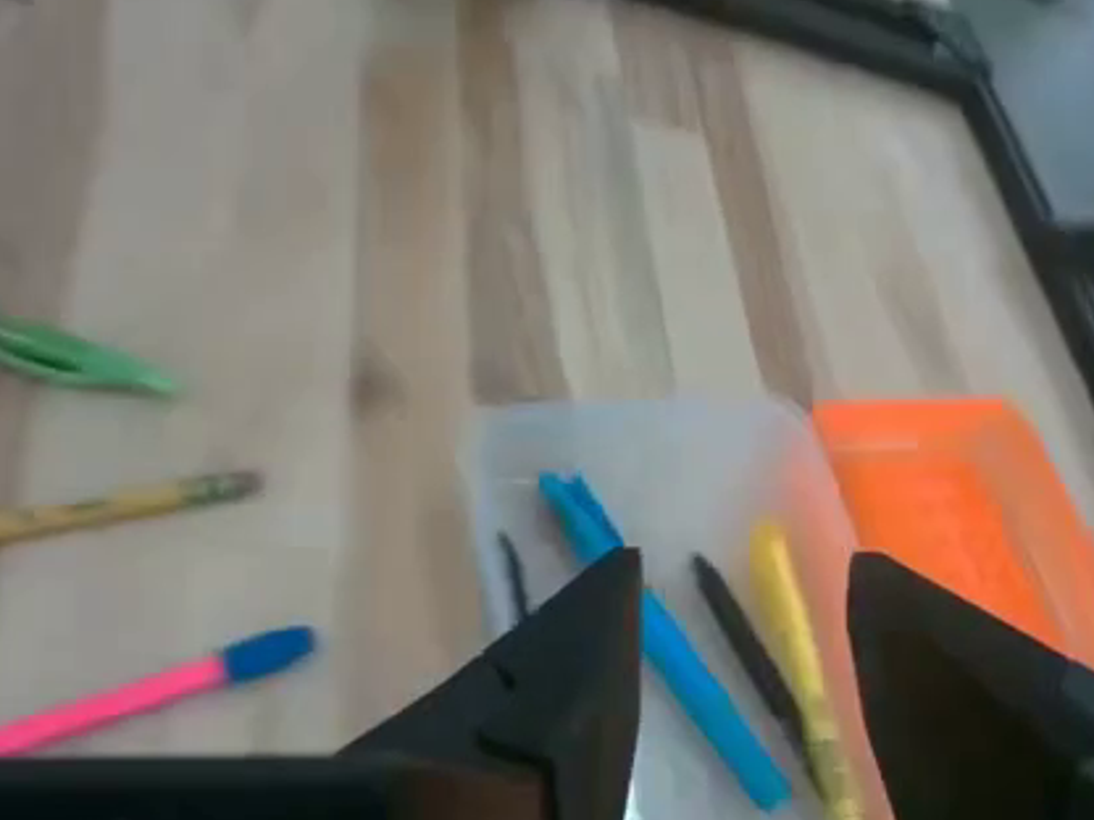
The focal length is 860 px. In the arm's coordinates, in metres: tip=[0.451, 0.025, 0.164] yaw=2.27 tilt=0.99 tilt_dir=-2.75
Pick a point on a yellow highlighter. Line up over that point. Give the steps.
Yellow highlighter: pixel (774, 563)
Going straight down, the gripper lands at: (444, 801)
Gap right in the image ≈ 0.106 m
Gap up in the image ≈ 0.087 m
Image right, in the arm's axes = (cos(yaw), sin(yaw)) = (cos(2.27), sin(2.27)) = (-0.644, 0.765)
Image up, in the arm's axes = (-sin(yaw), cos(yaw)) = (-0.765, -0.644)
Move = gap right * image right + gap up * image up = 0.106 * (-0.644, 0.765) + 0.087 * (-0.765, -0.644) = (-0.135, 0.025) m
Target = tip + move = (0.451, 0.025) + (-0.135, 0.025) = (0.316, 0.050) m
Length of the move = sqrt((-0.135)^2 + 0.025^2) = 0.137 m
Already lined up (within 0.02 m)? 0.137 >= 0.02, so no
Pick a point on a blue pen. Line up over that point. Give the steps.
Blue pen: pixel (766, 795)
Going straight down, the gripper lands at: (444, 801)
Gap right in the image ≈ 0.097 m
Gap up in the image ≈ 0.006 m
Image right, in the arm's axes = (cos(yaw), sin(yaw)) = (cos(2.27), sin(2.27)) = (-0.644, 0.765)
Image up, in the arm's axes = (-sin(yaw), cos(yaw)) = (-0.765, -0.644)
Move = gap right * image right + gap up * image up = 0.097 * (-0.644, 0.765) + 0.006 * (-0.765, -0.644) = (-0.067, 0.070) m
Target = tip + move = (0.451, 0.025) + (-0.067, 0.070) = (0.384, 0.095) m
Length of the move = sqrt((-0.067)^2 + 0.070^2) = 0.097 m
Already lined up (within 0.02 m)? 0.097 >= 0.02, so no
